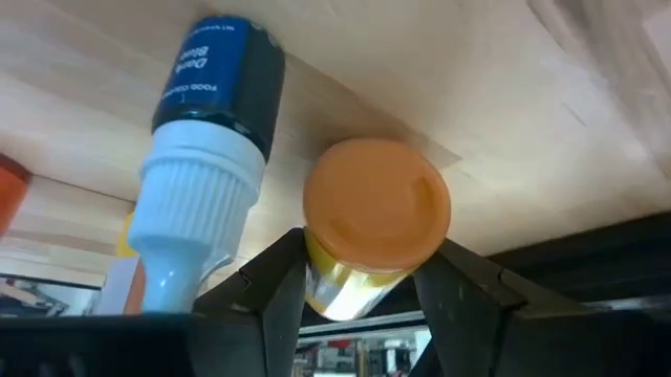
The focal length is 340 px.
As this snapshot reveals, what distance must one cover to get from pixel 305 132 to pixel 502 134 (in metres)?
0.047

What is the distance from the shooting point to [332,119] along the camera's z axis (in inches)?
3.09

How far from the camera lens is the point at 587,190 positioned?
0.102 m

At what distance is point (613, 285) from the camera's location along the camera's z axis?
12.7cm

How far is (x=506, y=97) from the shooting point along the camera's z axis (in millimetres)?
70

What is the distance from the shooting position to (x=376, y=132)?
0.269 feet

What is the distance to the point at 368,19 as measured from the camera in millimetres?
56

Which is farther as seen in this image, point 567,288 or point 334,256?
point 567,288

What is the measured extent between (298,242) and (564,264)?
4.46 inches

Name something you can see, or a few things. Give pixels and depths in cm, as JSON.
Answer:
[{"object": "dark blue bottle", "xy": [215, 115], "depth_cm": 5.0}, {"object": "yellow-orange bottle", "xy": [379, 204], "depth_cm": 7.7}]

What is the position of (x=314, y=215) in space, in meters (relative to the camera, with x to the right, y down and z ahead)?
(-0.005, 0.006, 0.075)

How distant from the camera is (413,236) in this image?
2.97 inches

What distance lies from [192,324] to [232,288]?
32 mm

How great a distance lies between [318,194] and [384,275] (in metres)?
0.023

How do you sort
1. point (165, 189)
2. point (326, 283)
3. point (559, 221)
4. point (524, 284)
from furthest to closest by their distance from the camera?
point (559, 221), point (326, 283), point (524, 284), point (165, 189)

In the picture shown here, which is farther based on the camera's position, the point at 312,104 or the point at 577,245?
the point at 577,245

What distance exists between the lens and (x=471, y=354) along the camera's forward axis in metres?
0.073

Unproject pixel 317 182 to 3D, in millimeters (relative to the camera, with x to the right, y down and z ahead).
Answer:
(-4, -1, 77)
